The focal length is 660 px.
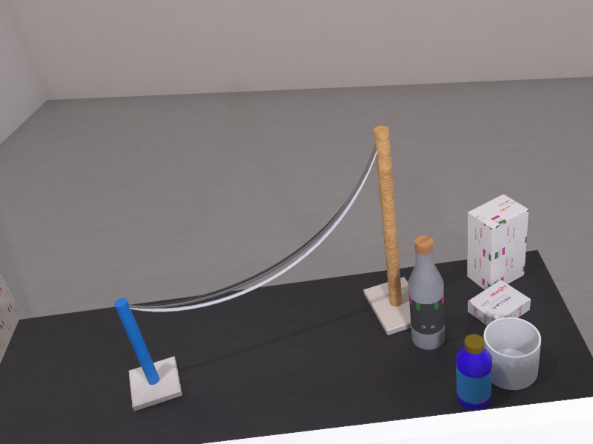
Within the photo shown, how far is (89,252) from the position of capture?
9.148 feet

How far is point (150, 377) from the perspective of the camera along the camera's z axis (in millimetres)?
1205

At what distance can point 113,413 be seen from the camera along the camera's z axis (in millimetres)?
1198

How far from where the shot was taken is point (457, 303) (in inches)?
50.69

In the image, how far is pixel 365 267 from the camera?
2.452 meters

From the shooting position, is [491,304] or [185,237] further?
[185,237]

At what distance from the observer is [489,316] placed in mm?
1210

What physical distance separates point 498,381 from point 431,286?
0.194 m

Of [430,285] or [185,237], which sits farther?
[185,237]

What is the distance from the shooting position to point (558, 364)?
1.137 m

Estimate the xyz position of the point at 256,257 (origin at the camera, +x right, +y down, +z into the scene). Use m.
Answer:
(-0.155, 0.138, 2.596)

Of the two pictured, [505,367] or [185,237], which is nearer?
[505,367]

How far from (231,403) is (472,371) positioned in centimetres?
42.3

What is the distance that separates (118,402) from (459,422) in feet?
2.601

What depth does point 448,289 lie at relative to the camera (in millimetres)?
1320

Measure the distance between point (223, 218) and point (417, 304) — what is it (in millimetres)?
1778

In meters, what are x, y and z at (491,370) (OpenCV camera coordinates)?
(0.308, 0.235, 1.050)
